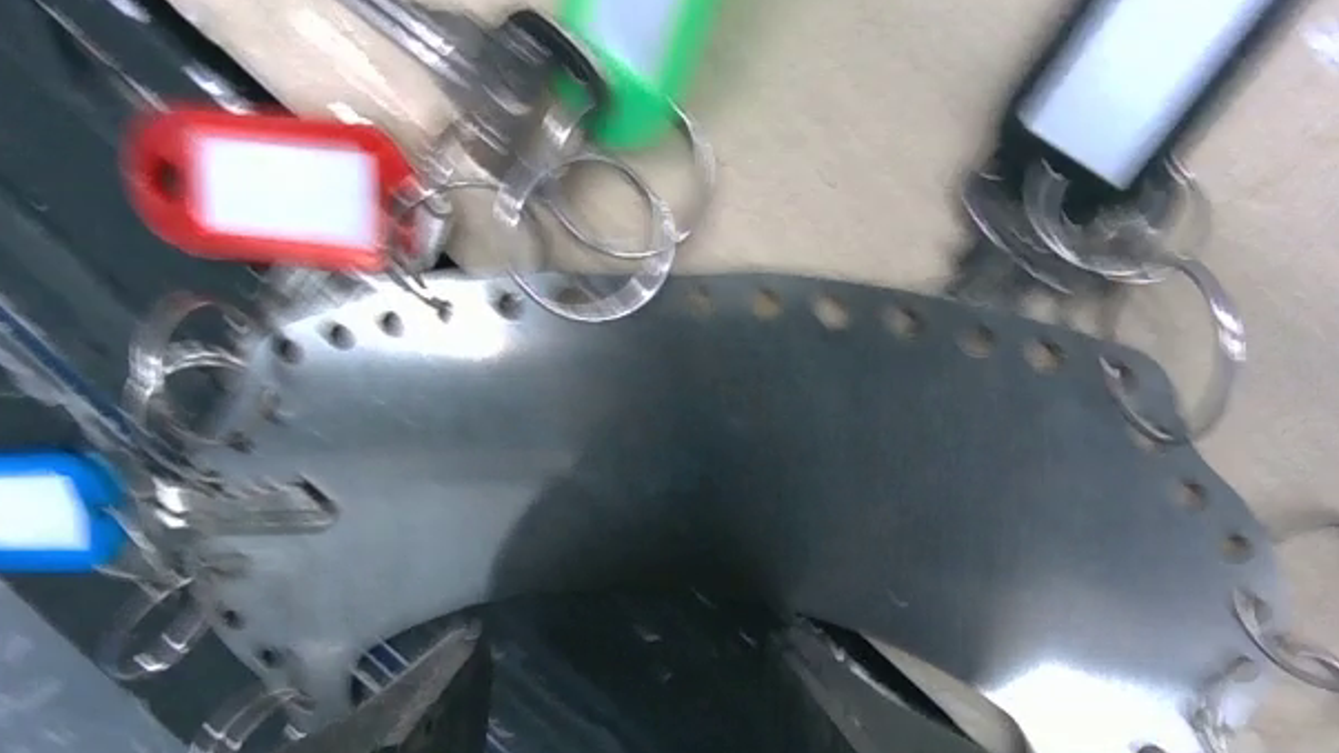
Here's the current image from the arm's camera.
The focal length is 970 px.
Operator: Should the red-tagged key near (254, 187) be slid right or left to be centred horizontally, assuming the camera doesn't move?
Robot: right
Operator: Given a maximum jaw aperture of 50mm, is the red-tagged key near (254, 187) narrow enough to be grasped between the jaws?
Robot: yes
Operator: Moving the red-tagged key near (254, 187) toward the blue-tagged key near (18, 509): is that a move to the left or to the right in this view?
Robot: left
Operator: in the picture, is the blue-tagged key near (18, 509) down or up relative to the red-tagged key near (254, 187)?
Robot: down
